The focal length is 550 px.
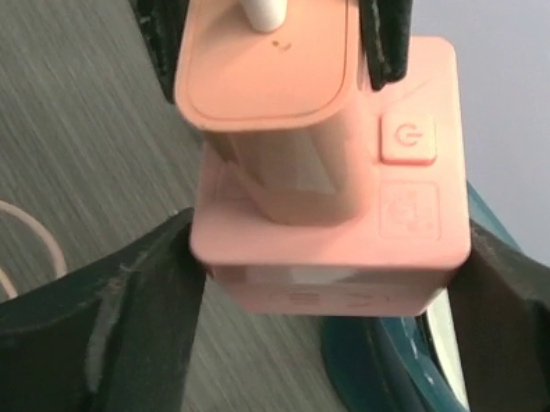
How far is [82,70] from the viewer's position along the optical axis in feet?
1.071

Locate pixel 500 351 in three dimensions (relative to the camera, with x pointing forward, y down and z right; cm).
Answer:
(9.6, 2.6, 4.0)

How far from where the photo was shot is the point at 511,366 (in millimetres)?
90

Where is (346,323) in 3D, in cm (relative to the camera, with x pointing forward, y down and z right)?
(37.3, 7.9, 4.9)

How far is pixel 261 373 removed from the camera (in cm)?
32.2

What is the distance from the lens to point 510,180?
55.2 cm

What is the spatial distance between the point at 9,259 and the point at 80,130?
0.086 metres

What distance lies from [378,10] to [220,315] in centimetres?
25.8

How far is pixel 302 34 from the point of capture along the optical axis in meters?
0.081

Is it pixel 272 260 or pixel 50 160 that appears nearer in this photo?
pixel 272 260

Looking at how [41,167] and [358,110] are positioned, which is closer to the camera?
[358,110]

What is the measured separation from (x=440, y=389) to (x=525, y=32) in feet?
1.238

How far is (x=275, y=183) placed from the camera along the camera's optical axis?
0.093m

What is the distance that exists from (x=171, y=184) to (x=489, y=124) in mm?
362

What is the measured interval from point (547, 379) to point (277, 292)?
6.6 cm

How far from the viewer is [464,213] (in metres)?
0.110

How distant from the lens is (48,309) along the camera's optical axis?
8.5cm

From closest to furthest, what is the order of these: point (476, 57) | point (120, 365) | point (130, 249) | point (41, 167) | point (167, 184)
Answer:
point (120, 365), point (130, 249), point (41, 167), point (167, 184), point (476, 57)

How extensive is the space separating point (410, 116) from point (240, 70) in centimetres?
4.9

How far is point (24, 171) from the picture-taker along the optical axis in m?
0.273

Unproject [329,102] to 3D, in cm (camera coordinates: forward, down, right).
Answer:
(7.8, -1.5, 0.8)

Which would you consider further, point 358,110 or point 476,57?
point 476,57

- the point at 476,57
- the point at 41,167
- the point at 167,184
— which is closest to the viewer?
the point at 41,167
